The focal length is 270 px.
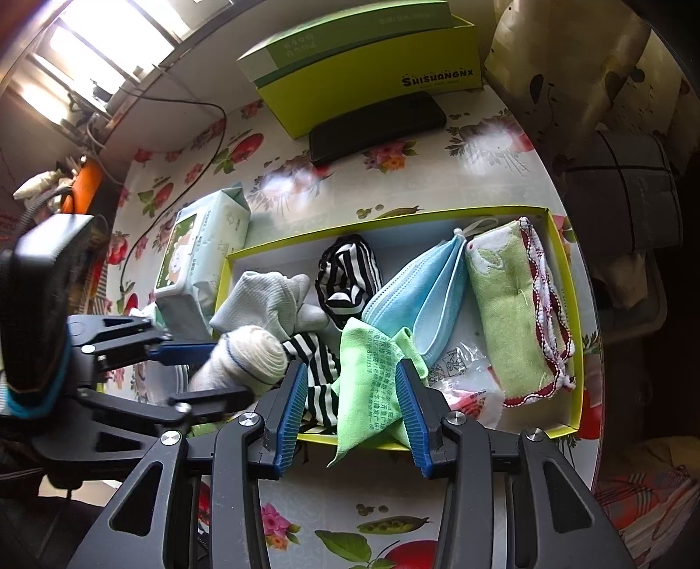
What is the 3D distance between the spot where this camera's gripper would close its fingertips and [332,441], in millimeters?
65

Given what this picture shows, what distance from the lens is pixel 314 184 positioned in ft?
0.90

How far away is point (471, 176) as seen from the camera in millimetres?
211

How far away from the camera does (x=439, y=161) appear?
22.8cm

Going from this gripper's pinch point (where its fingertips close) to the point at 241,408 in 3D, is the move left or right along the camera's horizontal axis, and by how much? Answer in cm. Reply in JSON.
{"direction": "left", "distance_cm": 6.7}

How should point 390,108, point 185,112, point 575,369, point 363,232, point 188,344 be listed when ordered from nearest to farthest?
point 575,369
point 188,344
point 363,232
point 390,108
point 185,112

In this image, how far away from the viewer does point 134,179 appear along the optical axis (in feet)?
1.45

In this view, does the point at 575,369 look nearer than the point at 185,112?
Yes

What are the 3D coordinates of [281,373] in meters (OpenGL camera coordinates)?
(-0.042, -0.048, -0.162)

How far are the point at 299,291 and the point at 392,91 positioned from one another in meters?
0.27

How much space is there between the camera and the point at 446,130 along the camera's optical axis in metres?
0.24

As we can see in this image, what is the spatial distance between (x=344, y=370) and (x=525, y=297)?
11.8 cm

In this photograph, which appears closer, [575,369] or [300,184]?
[575,369]

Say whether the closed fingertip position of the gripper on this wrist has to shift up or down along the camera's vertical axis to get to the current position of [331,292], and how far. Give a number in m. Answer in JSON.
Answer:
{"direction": "up", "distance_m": 0.041}

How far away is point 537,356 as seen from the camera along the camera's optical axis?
12.0 centimetres

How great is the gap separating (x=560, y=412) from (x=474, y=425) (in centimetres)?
11.4

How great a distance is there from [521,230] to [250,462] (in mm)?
180

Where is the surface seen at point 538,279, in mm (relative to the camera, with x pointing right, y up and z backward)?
(110, 10, -129)

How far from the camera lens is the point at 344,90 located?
25.6cm

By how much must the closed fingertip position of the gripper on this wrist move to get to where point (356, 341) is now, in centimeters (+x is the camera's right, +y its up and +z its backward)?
(0.3, 1.0, -3.3)

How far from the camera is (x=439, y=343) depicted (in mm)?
155

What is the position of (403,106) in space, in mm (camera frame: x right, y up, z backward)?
(65, 227, -257)

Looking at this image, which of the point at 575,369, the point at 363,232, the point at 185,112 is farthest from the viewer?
the point at 185,112

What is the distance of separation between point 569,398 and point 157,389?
334 millimetres

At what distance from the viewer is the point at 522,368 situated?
12.6 cm

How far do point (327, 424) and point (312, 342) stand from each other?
2.44 inches

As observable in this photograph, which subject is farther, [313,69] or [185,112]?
[185,112]
